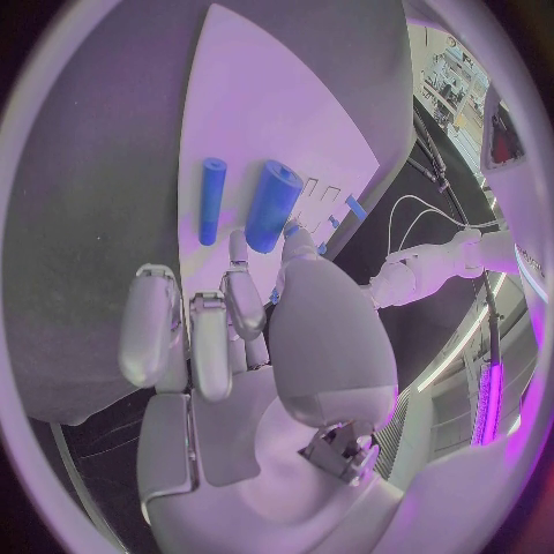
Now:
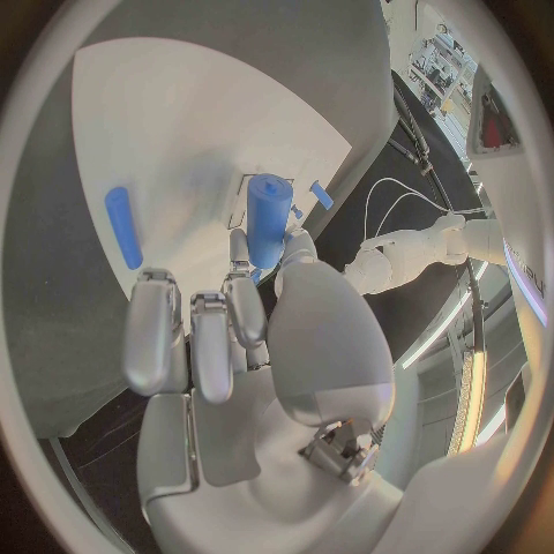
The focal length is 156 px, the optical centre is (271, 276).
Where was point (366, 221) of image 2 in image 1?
[390, 235]
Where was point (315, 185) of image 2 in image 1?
[350, 197]
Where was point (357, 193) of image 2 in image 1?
[379, 209]
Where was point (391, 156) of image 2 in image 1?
[411, 175]
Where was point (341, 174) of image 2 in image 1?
[368, 190]
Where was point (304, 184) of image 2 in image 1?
[342, 196]
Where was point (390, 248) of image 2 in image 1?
[413, 261]
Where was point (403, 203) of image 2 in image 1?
[423, 219]
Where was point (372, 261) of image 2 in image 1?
[396, 273]
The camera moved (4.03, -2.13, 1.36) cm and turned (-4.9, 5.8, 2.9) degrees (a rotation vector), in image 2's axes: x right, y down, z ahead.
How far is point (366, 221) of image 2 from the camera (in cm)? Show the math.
In image 1: (390, 235)
Lens distortion: too large to triangulate
Depth ~ 62.6 cm
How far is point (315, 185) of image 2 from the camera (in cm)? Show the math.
In image 1: (350, 197)
Lens distortion: too large to triangulate
Depth ~ 23.9 cm
